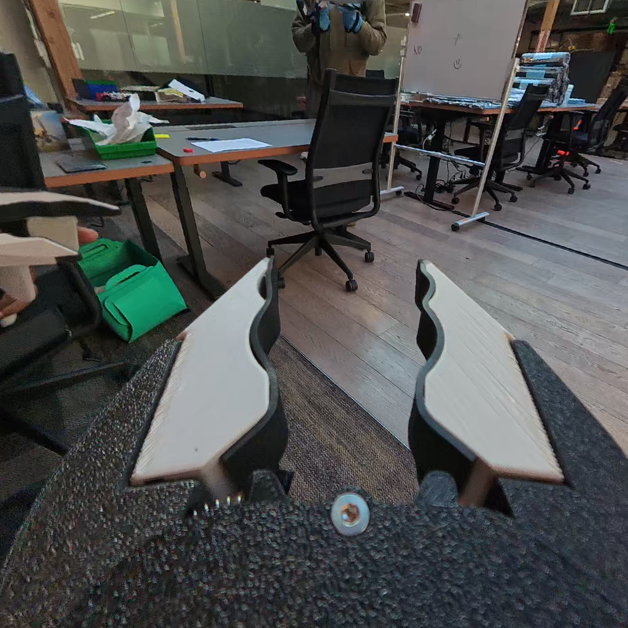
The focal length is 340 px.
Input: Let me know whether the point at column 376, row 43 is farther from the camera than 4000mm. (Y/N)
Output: N
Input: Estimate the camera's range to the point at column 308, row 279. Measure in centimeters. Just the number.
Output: 195.6
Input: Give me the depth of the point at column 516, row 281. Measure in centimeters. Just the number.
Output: 190.5
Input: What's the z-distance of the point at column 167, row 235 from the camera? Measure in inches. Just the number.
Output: 97.7
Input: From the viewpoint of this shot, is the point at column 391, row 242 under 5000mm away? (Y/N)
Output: Y
